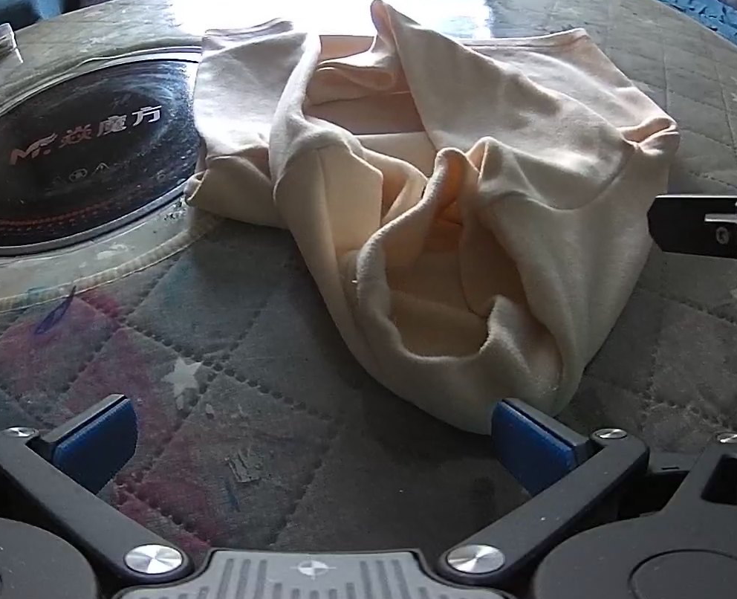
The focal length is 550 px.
<question>Point to the round quilted table.</question>
<answer>(90, 340)</answer>
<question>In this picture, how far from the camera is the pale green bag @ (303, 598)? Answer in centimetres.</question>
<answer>I can't answer that: there isn't a pale green bag in the photo.</answer>
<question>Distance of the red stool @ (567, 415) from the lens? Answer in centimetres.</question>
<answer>I can't see the red stool here.</answer>
<question>Estimate the camera's range to the spot at (645, 479). Answer in centimetres.</question>
<answer>8.6 cm.</answer>
<question>At which pixel can you see the black hotplate, and how far away, in centimetres?</question>
<answer>(67, 161), 30.1 cm</answer>
<question>What's the range from the camera to the cream sweatshirt @ (461, 161)? Answer in centimetres.</question>
<answer>19.8 cm.</answer>
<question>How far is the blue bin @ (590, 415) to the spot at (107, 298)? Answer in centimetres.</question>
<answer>No blue bin in view, so I can't say.</answer>
